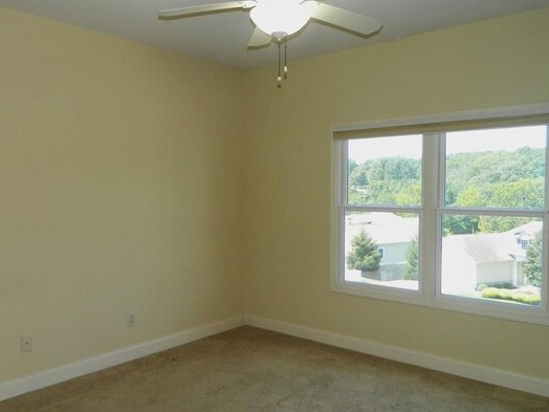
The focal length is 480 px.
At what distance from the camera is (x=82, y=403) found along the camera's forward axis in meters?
3.09

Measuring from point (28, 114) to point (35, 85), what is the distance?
21 centimetres

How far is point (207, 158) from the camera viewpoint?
457 cm

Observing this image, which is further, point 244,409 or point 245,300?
point 245,300

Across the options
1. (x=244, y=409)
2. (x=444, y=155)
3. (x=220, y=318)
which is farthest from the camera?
(x=220, y=318)

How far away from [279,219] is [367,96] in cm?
143

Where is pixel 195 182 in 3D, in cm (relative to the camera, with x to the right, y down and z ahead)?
(-74, -22, 445)

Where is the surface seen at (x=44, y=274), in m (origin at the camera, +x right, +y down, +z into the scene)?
(-1.64, 0.49, 3.34)

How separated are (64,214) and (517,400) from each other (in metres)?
3.40

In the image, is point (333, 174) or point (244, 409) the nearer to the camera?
point (244, 409)

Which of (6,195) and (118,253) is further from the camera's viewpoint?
(118,253)

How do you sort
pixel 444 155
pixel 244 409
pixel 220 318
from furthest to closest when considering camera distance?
pixel 220 318
pixel 444 155
pixel 244 409

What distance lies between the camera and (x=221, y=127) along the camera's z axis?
185 inches

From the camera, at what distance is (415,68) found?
12.6 ft

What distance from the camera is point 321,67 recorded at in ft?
14.3

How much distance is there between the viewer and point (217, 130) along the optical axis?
15.3ft

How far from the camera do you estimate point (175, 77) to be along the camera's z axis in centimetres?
423

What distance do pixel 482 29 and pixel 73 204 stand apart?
3.25m

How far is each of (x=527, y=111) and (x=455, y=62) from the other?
651 millimetres

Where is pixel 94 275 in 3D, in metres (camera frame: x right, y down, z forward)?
(-1.40, 0.54, 3.66)

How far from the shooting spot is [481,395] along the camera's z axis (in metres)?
3.31

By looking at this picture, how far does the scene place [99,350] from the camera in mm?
3693

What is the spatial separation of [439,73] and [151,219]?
2.61 m
